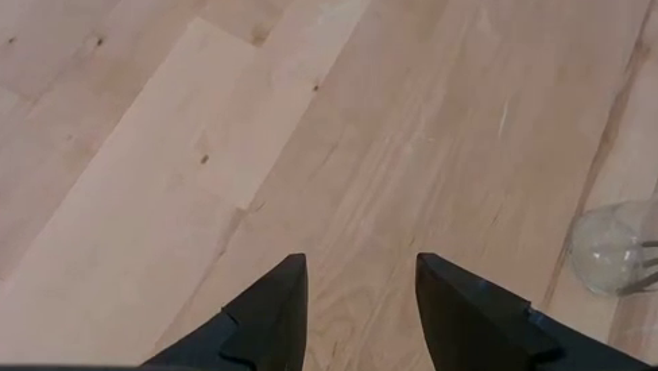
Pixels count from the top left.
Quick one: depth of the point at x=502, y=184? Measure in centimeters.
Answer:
29.2 centimetres
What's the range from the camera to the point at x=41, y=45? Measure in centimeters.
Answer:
26.9 centimetres
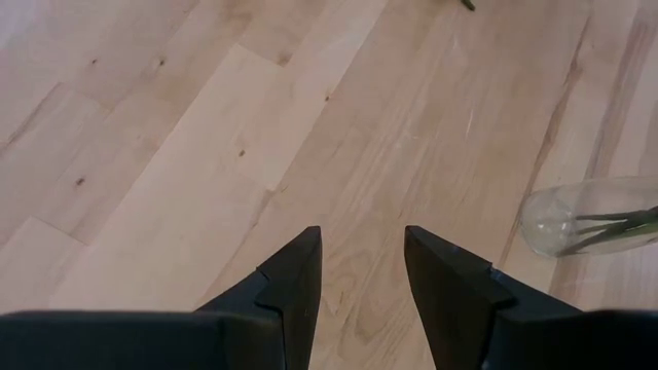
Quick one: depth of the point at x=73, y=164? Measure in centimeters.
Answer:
24.7 centimetres
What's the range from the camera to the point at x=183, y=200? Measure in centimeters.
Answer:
25.2 centimetres
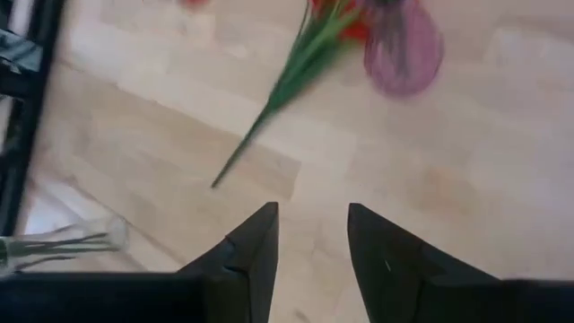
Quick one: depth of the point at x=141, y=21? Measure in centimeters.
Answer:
45.1 centimetres
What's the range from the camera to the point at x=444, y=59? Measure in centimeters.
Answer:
26.9 centimetres
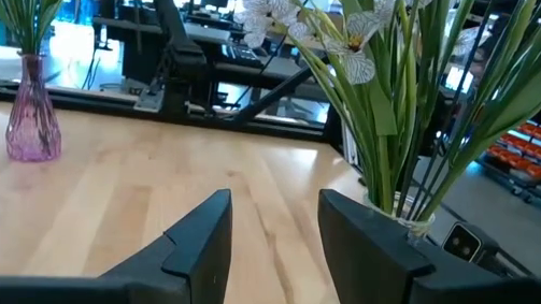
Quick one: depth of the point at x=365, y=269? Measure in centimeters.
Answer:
8.0 centimetres
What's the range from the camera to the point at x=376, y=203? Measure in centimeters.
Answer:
23.4 centimetres
